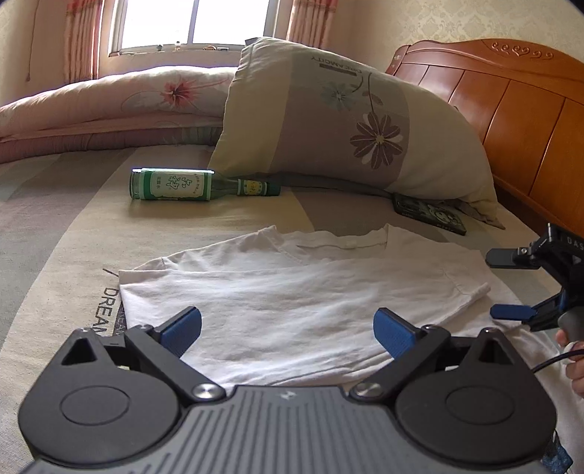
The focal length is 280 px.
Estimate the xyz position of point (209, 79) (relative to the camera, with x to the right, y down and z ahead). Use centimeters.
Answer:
(-19.1, -37.1, 55.2)

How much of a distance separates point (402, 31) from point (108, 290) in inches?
79.49

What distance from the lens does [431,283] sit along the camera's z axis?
0.304 meters

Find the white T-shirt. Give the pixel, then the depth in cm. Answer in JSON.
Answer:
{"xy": [291, 291], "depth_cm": 26.6}

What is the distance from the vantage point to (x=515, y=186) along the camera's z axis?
67.6 centimetres

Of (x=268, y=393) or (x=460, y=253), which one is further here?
(x=460, y=253)

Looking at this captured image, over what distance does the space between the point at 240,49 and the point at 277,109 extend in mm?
2063

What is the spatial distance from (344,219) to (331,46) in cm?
225.3

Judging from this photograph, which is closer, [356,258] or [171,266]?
[171,266]

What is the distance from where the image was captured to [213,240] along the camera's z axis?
32.4 cm

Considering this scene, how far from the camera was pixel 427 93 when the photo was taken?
1.752 feet

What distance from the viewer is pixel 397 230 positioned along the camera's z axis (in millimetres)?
390

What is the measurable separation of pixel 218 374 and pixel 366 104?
482 millimetres

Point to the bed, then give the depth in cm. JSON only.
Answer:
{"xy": [61, 232], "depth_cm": 27.5}

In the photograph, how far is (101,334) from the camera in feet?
0.593

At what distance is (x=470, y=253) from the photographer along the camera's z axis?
0.384 metres

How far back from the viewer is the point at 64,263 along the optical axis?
23.3cm

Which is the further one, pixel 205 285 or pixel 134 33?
pixel 134 33

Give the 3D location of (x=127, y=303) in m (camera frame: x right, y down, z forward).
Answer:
(-0.150, 0.060, 0.214)
